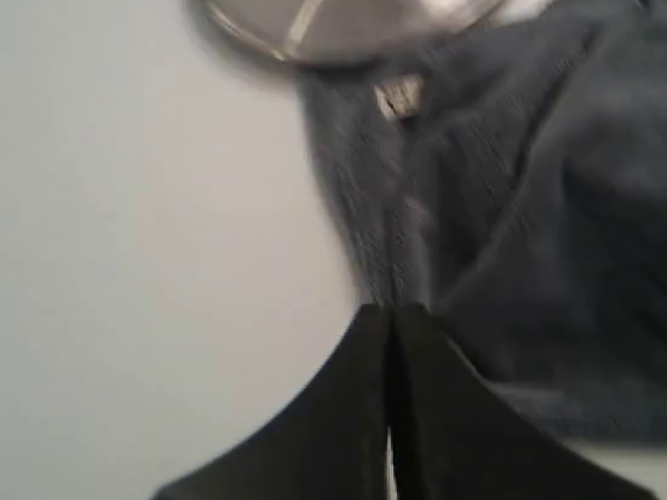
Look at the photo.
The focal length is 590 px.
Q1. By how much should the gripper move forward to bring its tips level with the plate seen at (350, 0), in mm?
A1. It's 356 millimetres.

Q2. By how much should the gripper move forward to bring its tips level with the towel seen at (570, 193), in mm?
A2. It's 177 millimetres.

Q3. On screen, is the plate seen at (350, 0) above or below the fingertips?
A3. In the frame, the plate seen at (350, 0) is above the fingertips.

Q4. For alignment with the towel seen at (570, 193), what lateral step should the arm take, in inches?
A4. 3.5 inches right to line up with the towel seen at (570, 193).

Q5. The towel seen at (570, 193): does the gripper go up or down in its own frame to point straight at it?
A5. To aim directly at the towel seen at (570, 193), the end effector must shift, in its own frame, down.

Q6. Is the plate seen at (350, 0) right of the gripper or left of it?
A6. The plate seen at (350, 0)? left.

